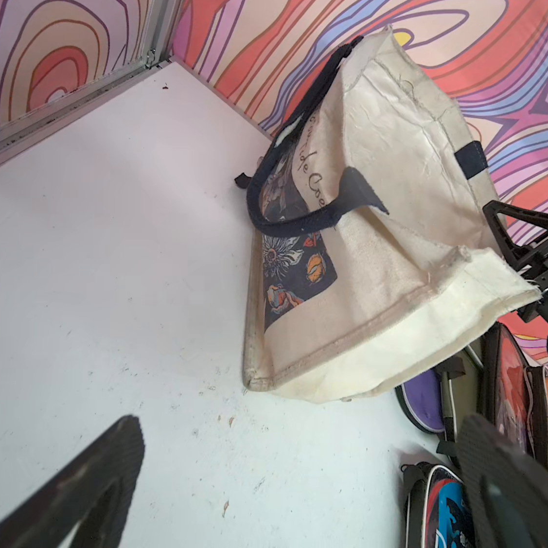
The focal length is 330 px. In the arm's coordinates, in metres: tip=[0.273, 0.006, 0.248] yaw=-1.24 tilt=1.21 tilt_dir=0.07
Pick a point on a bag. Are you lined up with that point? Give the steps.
Bag: pixel (382, 281)
Spot straight below the gripper: (120, 490)
Offset right in the image: about 0.108 m
Offset up in the image: about 0.115 m
Image right, in the arm's axes = (cos(yaw), sin(yaw)) = (cos(-1.24), sin(-1.24)) = (0.325, -0.946)
Image up, in the arm's axes = (-sin(yaw), cos(yaw)) = (0.946, 0.325)
Move = offset right * image right + offset up * image up = 0.108 * (0.325, -0.946) + 0.115 * (0.946, 0.325) = (0.144, -0.065) m
Goal = tip + move = (0.273, 0.006) + (0.144, -0.065) = (0.417, -0.059) m
Length of the move = sqrt(0.144^2 + (-0.065)^2) = 0.158 m
Lined up (within 0.02 m)? 0.158 >= 0.02, so no
